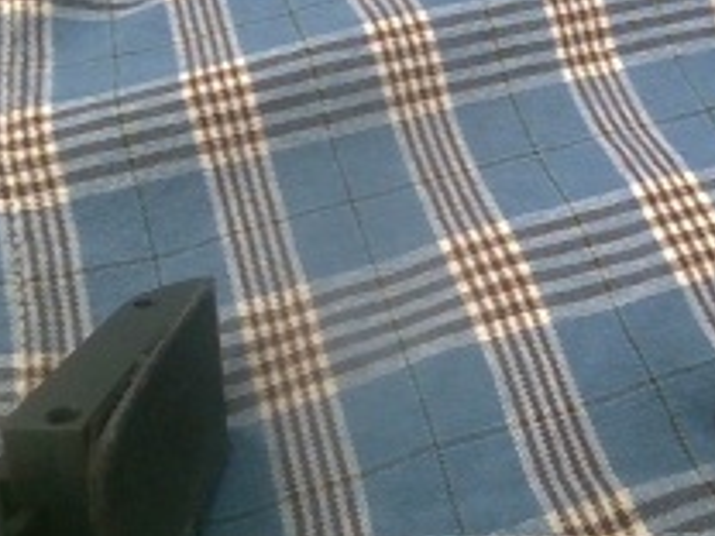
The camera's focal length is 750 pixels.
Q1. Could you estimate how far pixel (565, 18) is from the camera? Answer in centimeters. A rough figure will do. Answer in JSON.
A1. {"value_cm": 16}

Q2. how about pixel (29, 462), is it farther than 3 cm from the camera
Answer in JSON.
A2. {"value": true}

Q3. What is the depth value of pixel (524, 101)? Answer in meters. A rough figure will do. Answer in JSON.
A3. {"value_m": 0.16}

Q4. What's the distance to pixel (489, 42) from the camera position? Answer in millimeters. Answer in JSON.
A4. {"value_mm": 162}

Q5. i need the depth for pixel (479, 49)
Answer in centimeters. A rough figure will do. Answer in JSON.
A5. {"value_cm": 16}

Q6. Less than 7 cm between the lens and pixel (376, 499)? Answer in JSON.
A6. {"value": false}

